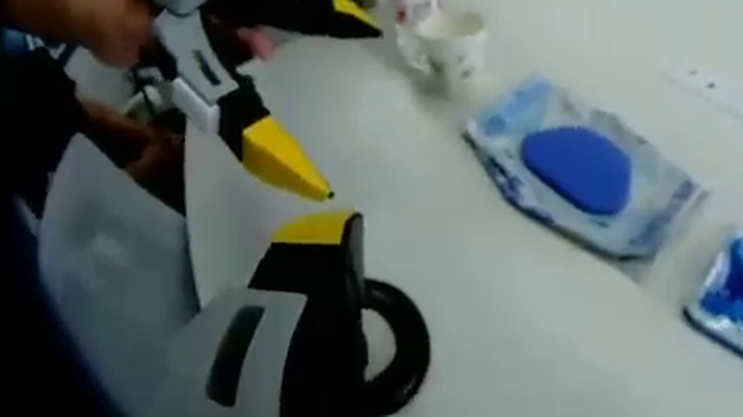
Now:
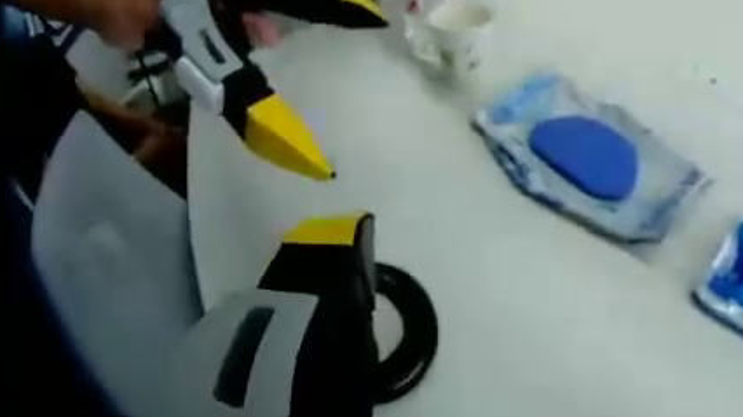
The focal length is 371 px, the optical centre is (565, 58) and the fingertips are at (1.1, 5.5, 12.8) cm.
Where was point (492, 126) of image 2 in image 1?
[484, 137]
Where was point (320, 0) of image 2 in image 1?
[313, 12]
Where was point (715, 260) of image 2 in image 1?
[708, 277]
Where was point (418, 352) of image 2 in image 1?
[410, 371]
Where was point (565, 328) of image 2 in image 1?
[556, 346]
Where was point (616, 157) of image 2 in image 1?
[609, 169]
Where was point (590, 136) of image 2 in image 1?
[583, 147]
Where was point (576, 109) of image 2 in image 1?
[569, 118]
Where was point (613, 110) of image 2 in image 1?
[607, 119]
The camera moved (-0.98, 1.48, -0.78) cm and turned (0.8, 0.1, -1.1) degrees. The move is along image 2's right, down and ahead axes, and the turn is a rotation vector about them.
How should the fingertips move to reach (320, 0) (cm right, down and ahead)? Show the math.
Match in image 1: (313, 12)
Lens distortion: too large to triangulate
Depth ≈ 21.9 cm
Right of the camera ≈ -17.5 cm
Down from the camera ≈ -4.1 cm
From the fingertips = (right, down, depth) − fingertips = (-17.5, -4.1, 21.9) − (1.1, 5.5, 12.8) = (-18.6, -9.6, 9.1) cm
Between the fingers? no
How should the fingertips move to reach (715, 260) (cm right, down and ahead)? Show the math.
Match in image 1: (708, 277)
Lens distortion: too large to triangulate
Depth ≈ 21.5 cm
Right of the camera ≈ 10.5 cm
Down from the camera ≈ 14.1 cm
From the fingertips = (right, down, depth) − fingertips = (10.5, 14.1, 21.5) − (1.1, 5.5, 12.8) = (9.4, 8.6, 8.7) cm
Between the fingers? no
